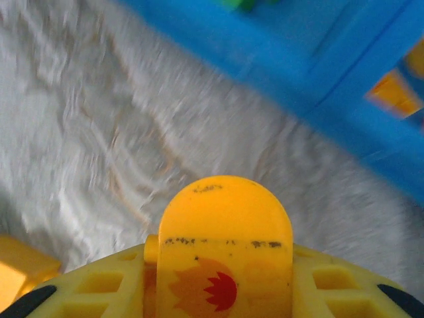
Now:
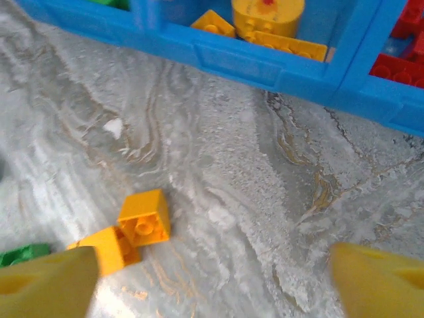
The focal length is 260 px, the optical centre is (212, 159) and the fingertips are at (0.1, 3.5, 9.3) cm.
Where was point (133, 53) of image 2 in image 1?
[240, 87]
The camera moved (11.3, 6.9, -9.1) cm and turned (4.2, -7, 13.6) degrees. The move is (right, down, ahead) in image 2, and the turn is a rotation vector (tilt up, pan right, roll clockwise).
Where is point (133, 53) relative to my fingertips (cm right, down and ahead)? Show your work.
In image 1: (240, 87)
Lens distortion: small
Without the rotation = (240, 87) rotated by (-4.2, 7, -13.6) degrees = (256, 98)
Shift in x = 256 - 133 = 123 px
Pixels from centre = 256 - 212 = 44 px
Depth = (focal length * move right - pixels from centre * move ahead) / shift = (260 * 11.3 - 44 * (-9.1)) / 123 = (2938 - (-400.4)) / 123 = 3338.4 / 123 = 27.1 cm
Right of the camera: about -8.4 cm
Down from the camera: about -11.2 cm
Offset = (right, down, depth) - fingertips = (-8.4, -11.2, 27.1) - (0.1, 3.5, 9.3) = (-8.5, -14.7, 17.8) cm
Between the fingers? no
